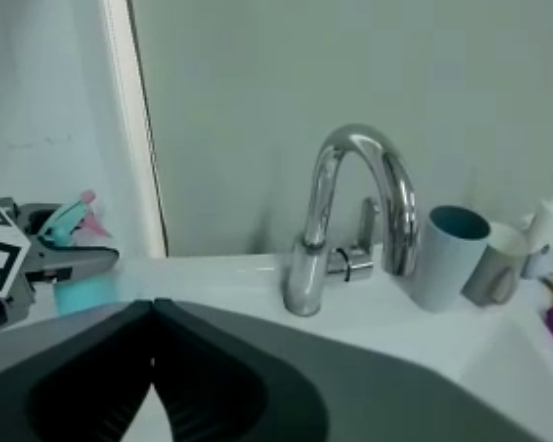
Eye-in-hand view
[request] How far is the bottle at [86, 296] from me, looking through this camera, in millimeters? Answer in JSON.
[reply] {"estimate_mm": 304}
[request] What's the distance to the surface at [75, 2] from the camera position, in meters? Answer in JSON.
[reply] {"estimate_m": 0.24}
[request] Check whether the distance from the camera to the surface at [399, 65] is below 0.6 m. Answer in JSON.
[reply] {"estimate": true}
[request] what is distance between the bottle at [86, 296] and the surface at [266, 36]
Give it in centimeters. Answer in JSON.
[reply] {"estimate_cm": 46}
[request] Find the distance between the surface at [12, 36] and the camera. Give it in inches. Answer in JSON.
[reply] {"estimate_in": 9}
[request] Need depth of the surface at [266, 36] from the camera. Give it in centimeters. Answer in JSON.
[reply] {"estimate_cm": 42}
